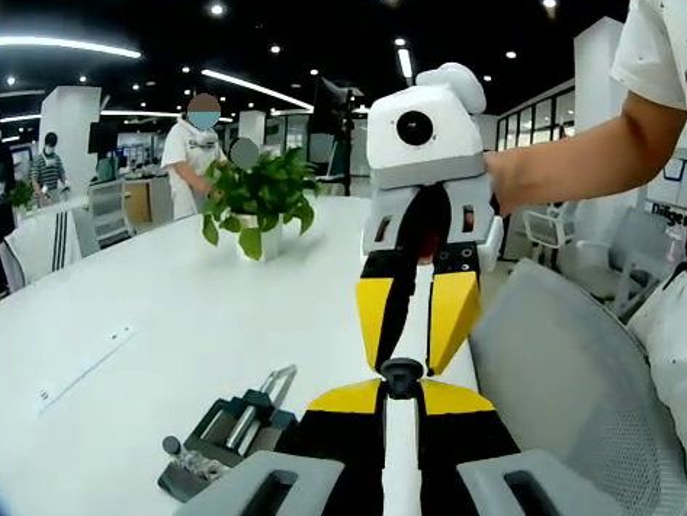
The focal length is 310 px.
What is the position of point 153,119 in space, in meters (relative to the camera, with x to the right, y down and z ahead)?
(-4.083, -2.734, 5.011)

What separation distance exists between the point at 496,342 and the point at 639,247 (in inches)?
65.65

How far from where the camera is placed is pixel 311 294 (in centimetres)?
65.3

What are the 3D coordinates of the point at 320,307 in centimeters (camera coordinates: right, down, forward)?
(-4.7, 9.6, 59.6)

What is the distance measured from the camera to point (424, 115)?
6.58 inches

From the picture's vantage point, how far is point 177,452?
0.20 meters

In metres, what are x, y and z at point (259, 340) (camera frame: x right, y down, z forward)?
(-0.142, 0.136, 0.483)

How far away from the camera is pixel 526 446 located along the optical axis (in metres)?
0.24

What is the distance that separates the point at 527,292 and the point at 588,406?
208mm

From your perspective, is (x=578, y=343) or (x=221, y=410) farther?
(x=221, y=410)

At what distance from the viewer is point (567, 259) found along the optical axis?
1.91 meters

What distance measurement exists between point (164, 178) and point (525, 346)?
494.2 centimetres

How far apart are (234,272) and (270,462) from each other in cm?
74.6

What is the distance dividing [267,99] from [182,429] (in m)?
6.46

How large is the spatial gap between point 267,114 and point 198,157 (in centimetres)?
487.3

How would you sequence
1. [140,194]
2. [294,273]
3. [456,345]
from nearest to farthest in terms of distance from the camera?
[456,345], [294,273], [140,194]

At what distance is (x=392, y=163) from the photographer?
0.637ft

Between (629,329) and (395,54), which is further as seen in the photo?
(395,54)

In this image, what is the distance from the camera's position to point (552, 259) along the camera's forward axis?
7.055 feet

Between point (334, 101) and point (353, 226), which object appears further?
point (334, 101)

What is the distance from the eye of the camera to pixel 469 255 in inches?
5.87

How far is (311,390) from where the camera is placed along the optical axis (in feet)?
1.24

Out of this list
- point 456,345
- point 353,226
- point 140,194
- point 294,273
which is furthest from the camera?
point 140,194
